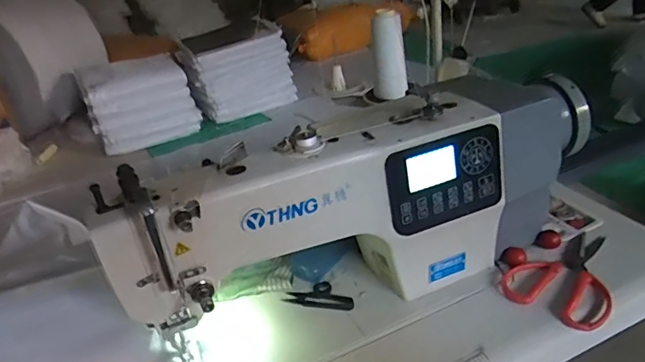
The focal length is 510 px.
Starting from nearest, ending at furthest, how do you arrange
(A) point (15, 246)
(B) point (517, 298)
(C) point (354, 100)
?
(B) point (517, 298) → (C) point (354, 100) → (A) point (15, 246)

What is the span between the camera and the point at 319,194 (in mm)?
548

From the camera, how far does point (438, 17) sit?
940 mm

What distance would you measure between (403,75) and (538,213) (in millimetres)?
415

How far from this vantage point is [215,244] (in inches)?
20.57

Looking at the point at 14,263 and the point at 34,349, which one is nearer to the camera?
the point at 34,349

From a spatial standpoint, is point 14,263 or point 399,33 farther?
point 14,263

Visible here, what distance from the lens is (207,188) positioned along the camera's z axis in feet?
1.687

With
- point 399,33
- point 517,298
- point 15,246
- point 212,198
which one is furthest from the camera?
point 15,246

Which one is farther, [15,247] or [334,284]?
[15,247]

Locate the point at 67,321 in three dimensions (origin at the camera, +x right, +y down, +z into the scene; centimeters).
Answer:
(-31.1, 17.2, 62.1)

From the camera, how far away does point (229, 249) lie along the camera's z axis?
1.743 ft

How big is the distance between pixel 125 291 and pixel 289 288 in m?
0.250

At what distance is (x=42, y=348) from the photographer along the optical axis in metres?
0.586

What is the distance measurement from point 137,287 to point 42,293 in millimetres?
237

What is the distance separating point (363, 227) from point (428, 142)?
0.121 metres

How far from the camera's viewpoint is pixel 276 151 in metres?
0.568

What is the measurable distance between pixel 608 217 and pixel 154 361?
0.672m

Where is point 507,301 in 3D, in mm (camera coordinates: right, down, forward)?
(230, 150, 632)

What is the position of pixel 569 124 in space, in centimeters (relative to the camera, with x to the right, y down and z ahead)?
(32.5, -7.4, 67.2)

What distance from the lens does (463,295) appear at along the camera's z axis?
65.3cm

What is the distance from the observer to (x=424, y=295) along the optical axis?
664 millimetres

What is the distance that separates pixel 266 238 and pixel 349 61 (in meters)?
1.435
